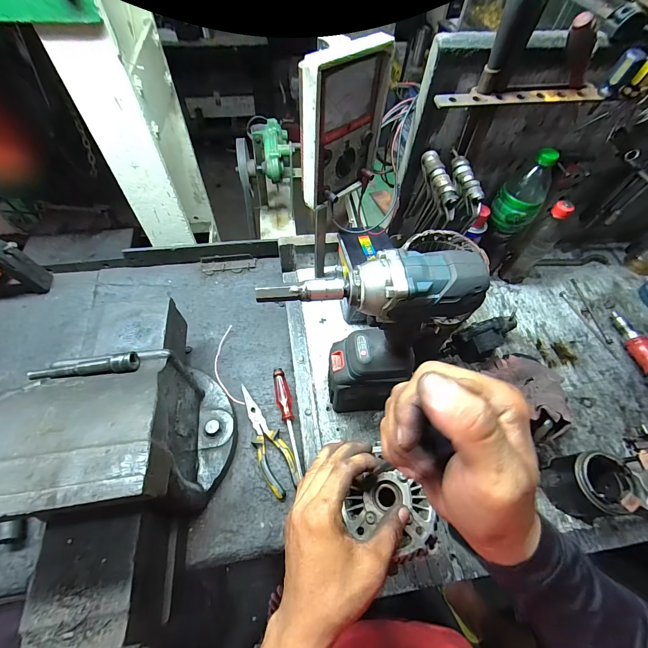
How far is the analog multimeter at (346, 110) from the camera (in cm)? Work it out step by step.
Opposite edges: (334, 36), (338, 191)
Physical size parallel to the image plane ~ 19.9 cm
Size in the image = sqrt((338 - 334)**2 + (191 - 36)**2) = 155 px
Focal length ~ 320 px
Distance from the camera = focal length * physical size / size in the image = 320 * 19.9 / 155 = 41.1 cm
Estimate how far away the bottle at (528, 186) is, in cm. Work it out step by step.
Opposite edges: (559, 152), (494, 230)
Physical size parallel to the image plane ~ 17.6 cm
Size in the image = sqrt((559 - 494)**2 + (230 - 152)**2) = 102 px
Distance from the camera = focal length * physical size / size in the image = 320 * 17.6 / 102 = 55.2 cm
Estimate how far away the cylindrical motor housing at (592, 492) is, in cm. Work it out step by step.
Opposite edges: (541, 487), (642, 487)
Physical size parallel to the image plane ~ 14.5 cm
Size in the image = 642 - 541 = 101 px
Distance from the camera = focal length * physical size / size in the image = 320 * 14.5 / 101 = 45.9 cm
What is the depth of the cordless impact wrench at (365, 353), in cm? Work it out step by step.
Opposite edges: (255, 295), (490, 276)
Physical size parallel to the image plane ~ 28.8 cm
Size in the image = sqrt((490 - 255)**2 + (295 - 276)**2) = 236 px
Distance from the camera = focal length * physical size / size in the image = 320 * 28.8 / 236 = 39.1 cm
